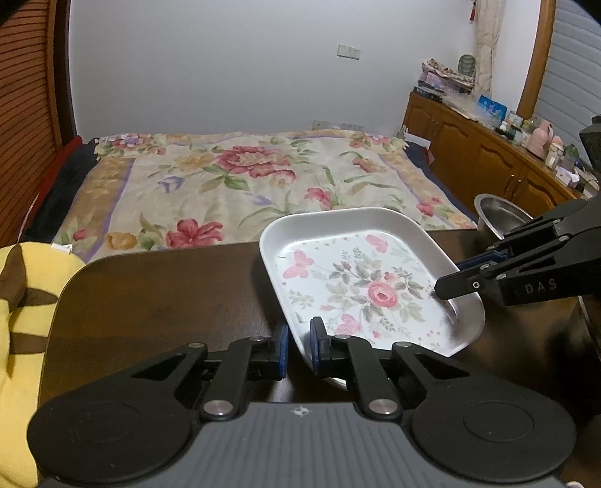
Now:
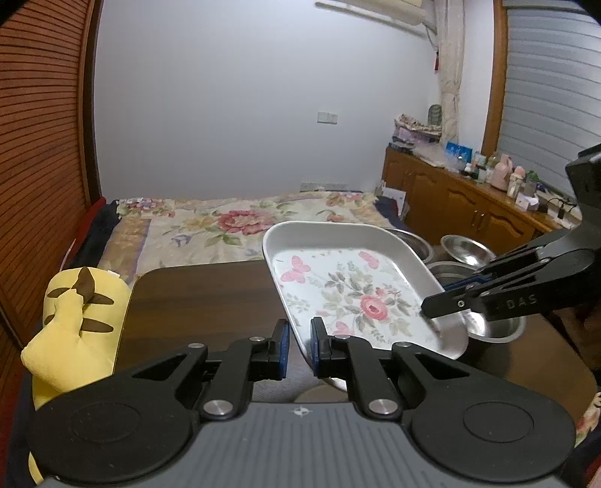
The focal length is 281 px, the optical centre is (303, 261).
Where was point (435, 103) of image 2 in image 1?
[468, 53]
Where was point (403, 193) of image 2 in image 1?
[427, 142]
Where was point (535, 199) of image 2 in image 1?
[577, 176]
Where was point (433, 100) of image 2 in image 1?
[465, 50]
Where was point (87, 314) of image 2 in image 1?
[19, 325]
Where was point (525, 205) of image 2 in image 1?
[566, 180]
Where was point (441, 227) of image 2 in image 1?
[470, 185]
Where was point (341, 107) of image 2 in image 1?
[365, 42]
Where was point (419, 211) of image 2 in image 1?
[444, 165]
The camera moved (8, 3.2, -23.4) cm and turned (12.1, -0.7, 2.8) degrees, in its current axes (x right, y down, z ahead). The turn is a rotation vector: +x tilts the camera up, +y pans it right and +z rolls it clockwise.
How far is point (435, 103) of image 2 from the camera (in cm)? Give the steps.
Match in image 1: (468, 53)
Lens distortion: too large to triangulate
Depth ~ 212.0 cm
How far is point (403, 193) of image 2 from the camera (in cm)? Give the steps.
Match in image 1: (427, 142)
Lens distortion: too large to triangulate
Depth ~ 214.1 cm
